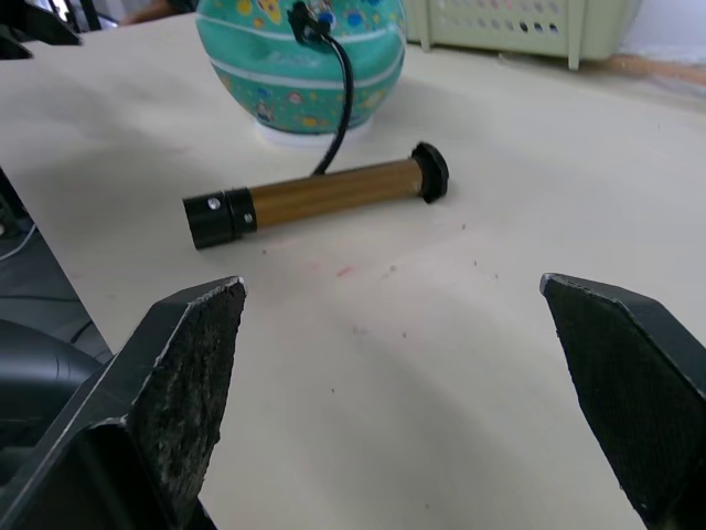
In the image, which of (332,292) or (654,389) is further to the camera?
(332,292)

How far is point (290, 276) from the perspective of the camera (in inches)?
10.33

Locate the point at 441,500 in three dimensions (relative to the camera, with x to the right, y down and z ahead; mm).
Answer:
(34, 92, 165)

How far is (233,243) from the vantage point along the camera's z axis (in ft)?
0.934

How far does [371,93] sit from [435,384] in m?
0.244

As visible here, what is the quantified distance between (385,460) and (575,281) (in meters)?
0.121

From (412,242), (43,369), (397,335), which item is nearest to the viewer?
(397,335)

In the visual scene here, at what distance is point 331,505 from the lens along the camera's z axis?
6.55 inches

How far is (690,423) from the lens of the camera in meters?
0.059

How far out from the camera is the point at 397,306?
242mm

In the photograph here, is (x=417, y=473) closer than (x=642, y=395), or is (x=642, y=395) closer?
(x=642, y=395)

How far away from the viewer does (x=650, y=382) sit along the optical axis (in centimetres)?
6.5

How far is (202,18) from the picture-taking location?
0.360 metres

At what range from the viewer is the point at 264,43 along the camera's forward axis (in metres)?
0.357

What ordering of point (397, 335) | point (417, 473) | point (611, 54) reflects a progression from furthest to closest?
1. point (611, 54)
2. point (397, 335)
3. point (417, 473)

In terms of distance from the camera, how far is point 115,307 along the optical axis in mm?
245

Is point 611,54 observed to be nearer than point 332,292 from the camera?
No

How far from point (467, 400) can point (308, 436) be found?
0.242 ft

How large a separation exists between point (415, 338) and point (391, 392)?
0.113 ft

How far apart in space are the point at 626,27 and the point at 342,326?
523 millimetres

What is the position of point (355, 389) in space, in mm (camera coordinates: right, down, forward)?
(2, 60, 204)

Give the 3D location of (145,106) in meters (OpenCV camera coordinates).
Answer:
(-0.222, -0.165, 0.459)

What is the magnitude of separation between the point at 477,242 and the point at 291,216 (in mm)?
124
